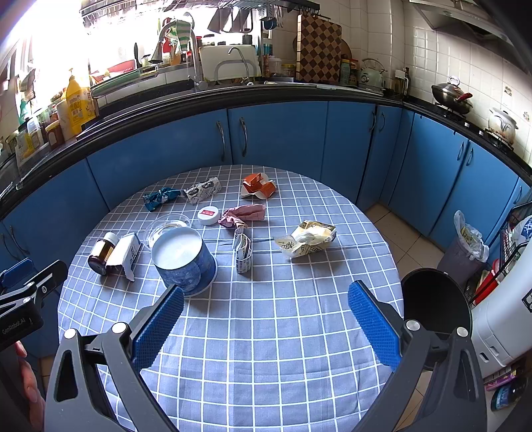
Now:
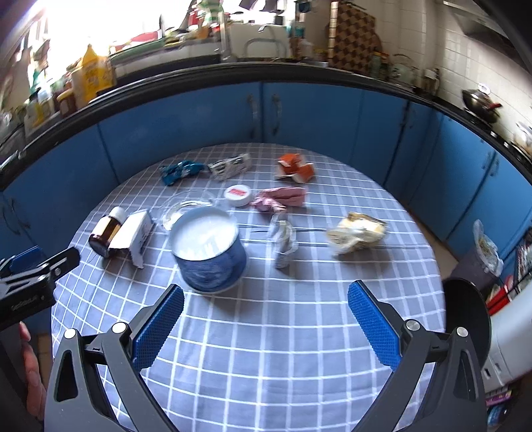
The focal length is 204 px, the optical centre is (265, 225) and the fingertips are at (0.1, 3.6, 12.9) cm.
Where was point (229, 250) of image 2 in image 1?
[196, 260]
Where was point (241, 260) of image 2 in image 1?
[209, 268]
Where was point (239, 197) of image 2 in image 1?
[209, 217]
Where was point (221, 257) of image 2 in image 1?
[190, 265]
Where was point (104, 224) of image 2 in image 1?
[100, 247]
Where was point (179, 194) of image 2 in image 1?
[160, 218]
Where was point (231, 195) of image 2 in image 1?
[203, 216]
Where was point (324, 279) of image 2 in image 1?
[280, 279]
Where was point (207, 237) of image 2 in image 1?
[181, 252]
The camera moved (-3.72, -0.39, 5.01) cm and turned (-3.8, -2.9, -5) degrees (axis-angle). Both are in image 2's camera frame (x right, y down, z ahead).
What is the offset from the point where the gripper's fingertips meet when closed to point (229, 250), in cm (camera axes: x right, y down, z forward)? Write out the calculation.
Match in image 1: (196, 260)
Lens distortion: too large to triangulate
Depth ~ 17.9 cm
Right of the camera = (x - centre x) * depth / focal length = (229 - 265) * 17.9 / 204 = -3.2 cm
Down from the camera = (y - centre y) * depth / focal length = (250 - 225) * 17.9 / 204 = 2.2 cm
Offset = (right, down, depth) - fingertips = (-3.2, 2.2, 17.9) - (0.1, 3.6, 12.9) = (-3.3, -1.4, 5.0) cm
Is that point where the fingertips would close? no
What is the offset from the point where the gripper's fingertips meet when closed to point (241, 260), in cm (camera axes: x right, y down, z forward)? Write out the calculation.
Match in image 1: (209, 268)
Lens distortion: too large to triangulate
Depth ~ 20.8 cm
Right of the camera = (x - centre x) * depth / focal length = (241 - 265) * 20.8 / 204 = -2.4 cm
Down from the camera = (y - centre y) * depth / focal length = (260 - 225) * 20.8 / 204 = 3.6 cm
Offset = (right, down, depth) - fingertips = (-2.4, 3.6, 20.8) - (0.1, 3.6, 12.9) = (-2.5, 0.0, 7.9) cm
Is that point where the fingertips would close? no
